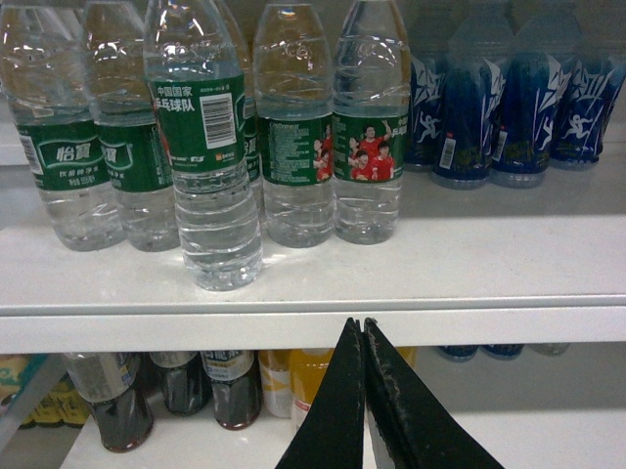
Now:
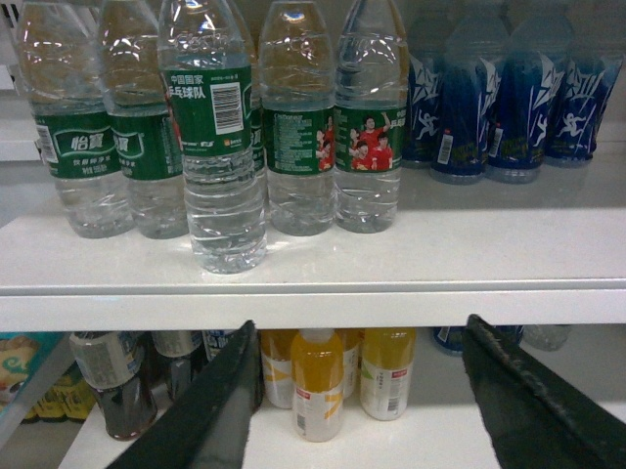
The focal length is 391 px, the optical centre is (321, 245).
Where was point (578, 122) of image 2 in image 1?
[584, 124]
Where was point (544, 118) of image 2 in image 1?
[550, 121]
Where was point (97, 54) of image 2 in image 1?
[81, 59]
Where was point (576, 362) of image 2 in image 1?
[579, 367]
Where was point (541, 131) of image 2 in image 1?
[547, 134]
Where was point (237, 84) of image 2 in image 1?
[228, 95]
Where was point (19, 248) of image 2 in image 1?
[4, 262]
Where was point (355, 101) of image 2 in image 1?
[354, 107]
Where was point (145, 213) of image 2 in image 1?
[135, 225]
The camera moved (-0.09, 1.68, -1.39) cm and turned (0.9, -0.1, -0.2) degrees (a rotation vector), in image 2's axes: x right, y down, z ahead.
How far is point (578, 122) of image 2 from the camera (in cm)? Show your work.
Same point in image 1: (584, 124)
Lens distortion: small
With the camera's turn undone = (584, 124) rotated by (-0.9, 0.1, 0.2) degrees = (584, 131)
Parallax in y = 131 - 122 = 9 px, too small to triangulate
Estimated depth: about 51.7 cm
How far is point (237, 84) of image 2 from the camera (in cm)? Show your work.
Same point in image 1: (228, 95)
Lens distortion: small
With the camera's turn undone = (228, 95) rotated by (-0.9, 0.1, 0.2) degrees = (230, 102)
Parallax in y = 102 - 84 = 18 px
Pixels from centre = 102 - 245 = -143 px
Depth = (focal length * move down - pixels from centre * move ahead) / parallax = (391 * 1.68 - (-143) * (-1.39)) / 18 = (656.88 - 198.77) / 18 = 458.11 / 18 = 25.5 cm
